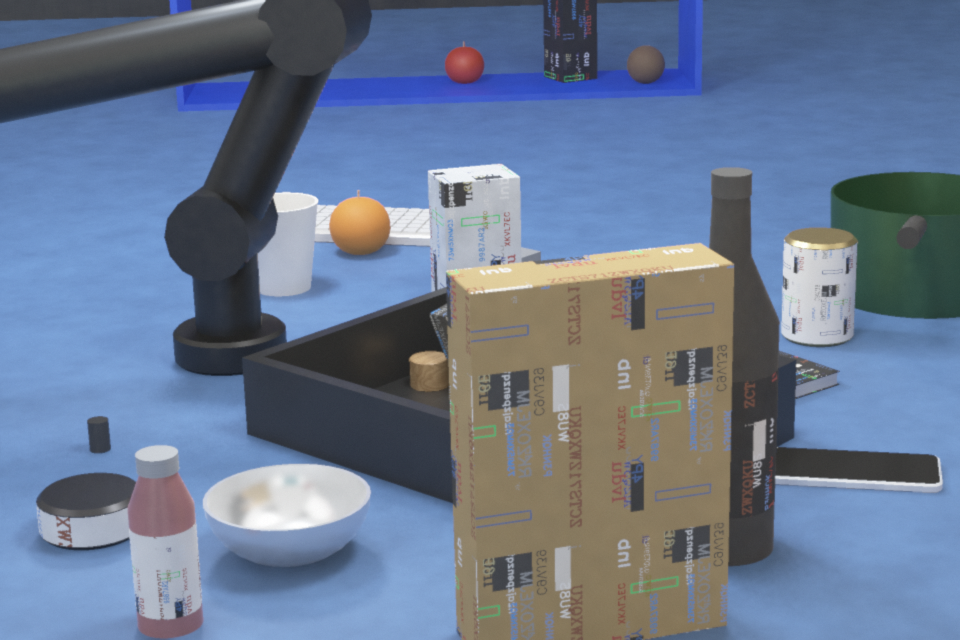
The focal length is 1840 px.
Which is at a greater distance from the camera, the cap at (99, 434) or the spot at (154, 219)?

spot at (154, 219)

does the camera sit more than 1 m from the can at (85, 511)
(Y/N)

Y

Estimate the distance between the camera and the bowl at (286, 509). Measure in meters. Number only.

1.5

How much more distant than the phone at (858, 470) is the spot at (803, 351), in meters? Number only.

0.3

Compute the depth of the spot at (145, 263) in camera coordinates. Measure in meters. Number only.

2.3

